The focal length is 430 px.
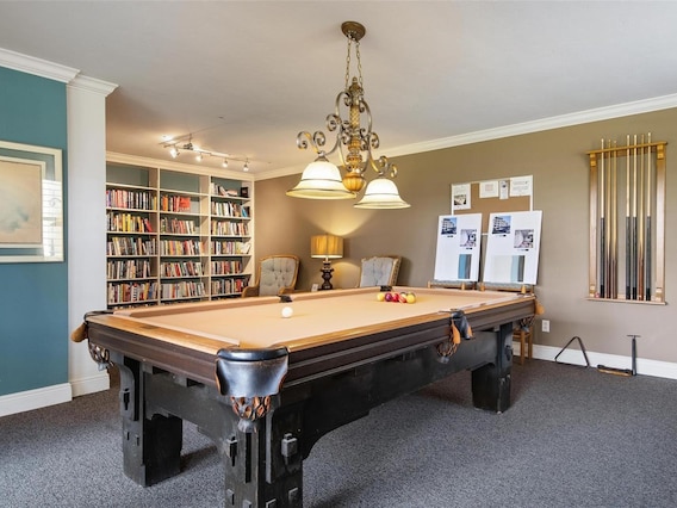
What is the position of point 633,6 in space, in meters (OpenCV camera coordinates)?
(1.56, -1.31, 2.26)

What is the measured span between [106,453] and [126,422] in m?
0.45

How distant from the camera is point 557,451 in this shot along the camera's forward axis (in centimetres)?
230

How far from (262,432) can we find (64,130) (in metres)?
2.91

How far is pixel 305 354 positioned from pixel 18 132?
287 centimetres

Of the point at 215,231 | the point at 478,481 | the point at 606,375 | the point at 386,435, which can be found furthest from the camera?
the point at 215,231

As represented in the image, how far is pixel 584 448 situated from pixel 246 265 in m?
5.82

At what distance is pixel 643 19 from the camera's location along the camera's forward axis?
7.84 feet

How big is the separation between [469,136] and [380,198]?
2551 mm

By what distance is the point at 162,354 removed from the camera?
1.46m

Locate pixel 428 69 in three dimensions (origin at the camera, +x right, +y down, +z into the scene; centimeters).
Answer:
(64, -131, 306)

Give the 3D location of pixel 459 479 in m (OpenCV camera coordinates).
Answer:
(0.57, 1.06, 2.01)

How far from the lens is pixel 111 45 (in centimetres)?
276

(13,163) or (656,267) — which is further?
(656,267)

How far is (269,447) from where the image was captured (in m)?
1.40

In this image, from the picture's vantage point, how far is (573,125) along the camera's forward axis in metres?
4.13

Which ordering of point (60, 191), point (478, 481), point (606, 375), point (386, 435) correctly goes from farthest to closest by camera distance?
1. point (606, 375)
2. point (60, 191)
3. point (386, 435)
4. point (478, 481)

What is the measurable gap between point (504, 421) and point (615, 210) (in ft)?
7.82

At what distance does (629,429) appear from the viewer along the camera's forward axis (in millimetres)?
2575

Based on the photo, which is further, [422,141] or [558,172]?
[422,141]

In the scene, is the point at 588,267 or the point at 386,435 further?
the point at 588,267

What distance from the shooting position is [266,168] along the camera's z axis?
673 cm

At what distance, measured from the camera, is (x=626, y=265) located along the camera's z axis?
3839 millimetres
